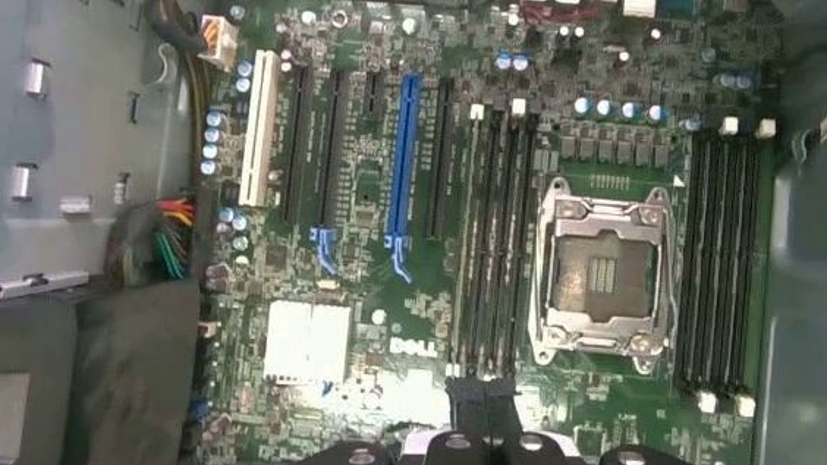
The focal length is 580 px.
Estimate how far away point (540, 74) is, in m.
0.328
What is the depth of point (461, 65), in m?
0.329
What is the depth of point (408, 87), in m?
0.320
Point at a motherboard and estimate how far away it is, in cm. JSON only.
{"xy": [505, 191], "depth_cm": 32.1}
